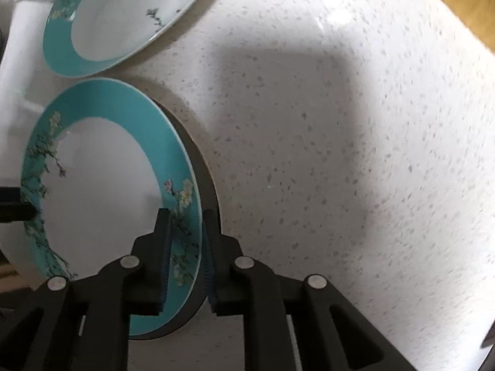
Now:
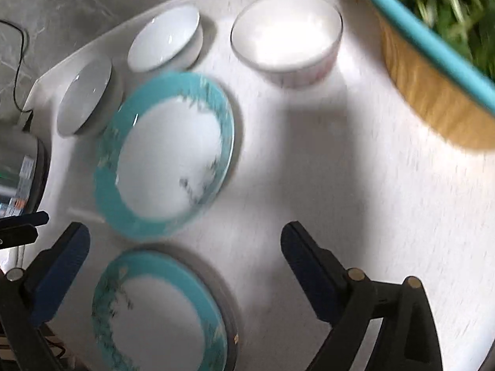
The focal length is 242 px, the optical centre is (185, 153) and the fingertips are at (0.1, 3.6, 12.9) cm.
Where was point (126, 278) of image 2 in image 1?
[58, 131]
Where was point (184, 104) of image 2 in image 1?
out of view
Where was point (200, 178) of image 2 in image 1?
[172, 5]
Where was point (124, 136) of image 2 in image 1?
out of view
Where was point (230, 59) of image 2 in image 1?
out of view
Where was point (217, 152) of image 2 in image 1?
out of view
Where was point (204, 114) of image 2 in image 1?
out of view
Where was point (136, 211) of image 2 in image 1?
[87, 55]
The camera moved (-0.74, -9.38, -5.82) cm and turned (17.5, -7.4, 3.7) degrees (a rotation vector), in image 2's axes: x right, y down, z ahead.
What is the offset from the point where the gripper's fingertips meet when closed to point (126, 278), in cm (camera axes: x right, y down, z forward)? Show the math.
Same point in image 1: (58, 131)
Lens distortion: too large to triangulate
Depth ≈ 25.9 cm
Right of the camera ≈ -7.2 cm
Down from the camera ≈ 15.2 cm
From the fingertips = (right, down, depth) - fingertips = (-7.2, 15.2, 25.9) - (0.1, 3.6, 12.9) = (-7.3, 11.6, 13.0) cm
Would the fingertips close on that exact spot? no
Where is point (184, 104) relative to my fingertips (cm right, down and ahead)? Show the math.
Same point in image 1: out of view, so can't triangulate
Depth ≈ 31.6 cm
Right of the camera ≈ -0.2 cm
Down from the camera ≈ -6.6 cm
From the fingertips = (right, down, depth) - fingertips = (-0.2, -6.6, 31.6) - (0.1, 3.6, 12.9) = (-0.3, -10.2, 18.7) cm
Would the fingertips close on that exact spot? no
